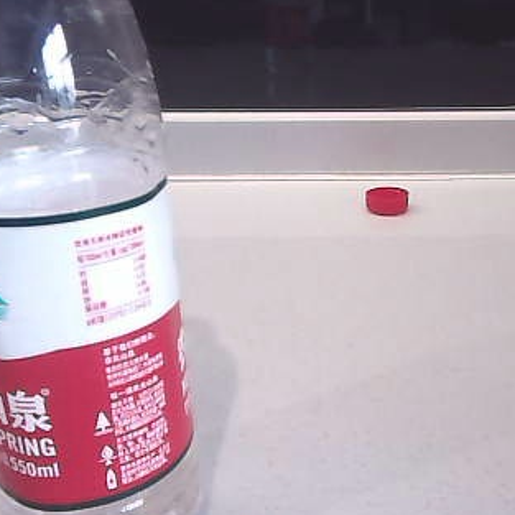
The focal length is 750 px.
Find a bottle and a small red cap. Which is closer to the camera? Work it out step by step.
Bottle: at (33, 107), depth ≈ 18.5 cm
Small red cap: at (385, 199), depth ≈ 56.9 cm
Depths: 18.5 < 56.9
Answer: bottle
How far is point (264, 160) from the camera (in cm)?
64.0
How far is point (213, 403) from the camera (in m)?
0.341
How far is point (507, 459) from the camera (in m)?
0.302
